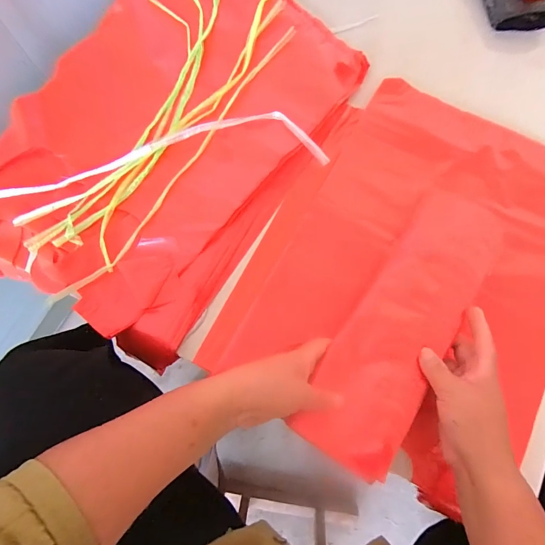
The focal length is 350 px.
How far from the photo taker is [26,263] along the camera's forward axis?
45.6 centimetres

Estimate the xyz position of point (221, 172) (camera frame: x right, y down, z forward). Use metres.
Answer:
(-0.066, -0.129, 0.464)

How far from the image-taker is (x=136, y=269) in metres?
0.43

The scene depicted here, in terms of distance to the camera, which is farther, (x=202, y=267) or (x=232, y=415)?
(x=202, y=267)

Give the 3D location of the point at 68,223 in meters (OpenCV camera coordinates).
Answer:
(-0.254, -0.060, 0.441)

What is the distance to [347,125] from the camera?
1.656 ft

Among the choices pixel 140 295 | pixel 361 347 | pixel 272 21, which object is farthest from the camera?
pixel 272 21

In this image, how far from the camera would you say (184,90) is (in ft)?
1.61

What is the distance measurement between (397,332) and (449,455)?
0.13 m

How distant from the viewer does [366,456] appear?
1.078ft

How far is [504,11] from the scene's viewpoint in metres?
0.55

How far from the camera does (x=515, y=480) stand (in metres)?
0.30

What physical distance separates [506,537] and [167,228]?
0.46 meters

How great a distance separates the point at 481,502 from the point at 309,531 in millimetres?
557

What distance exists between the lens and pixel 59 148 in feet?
1.58

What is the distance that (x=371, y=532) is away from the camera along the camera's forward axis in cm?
69.5

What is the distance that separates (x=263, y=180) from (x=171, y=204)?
0.12m

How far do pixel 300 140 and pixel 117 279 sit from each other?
299 mm

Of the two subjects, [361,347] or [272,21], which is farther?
[272,21]

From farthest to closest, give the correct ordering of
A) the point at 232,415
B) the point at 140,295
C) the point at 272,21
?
the point at 272,21 > the point at 140,295 > the point at 232,415

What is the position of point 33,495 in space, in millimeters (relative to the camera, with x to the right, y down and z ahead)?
(-178, 166, 255)

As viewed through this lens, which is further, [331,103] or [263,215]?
[331,103]

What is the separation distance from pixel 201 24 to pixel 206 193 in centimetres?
27.1
